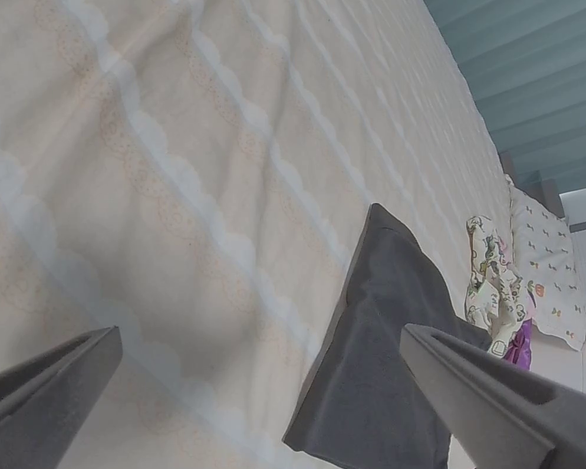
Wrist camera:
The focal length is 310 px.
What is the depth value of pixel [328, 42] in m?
Approx. 0.297 m.
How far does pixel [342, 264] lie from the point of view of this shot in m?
Approx. 0.257 m.
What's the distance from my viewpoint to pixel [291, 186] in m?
Approx. 0.223 m.
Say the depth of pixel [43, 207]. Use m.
Approx. 0.102 m.
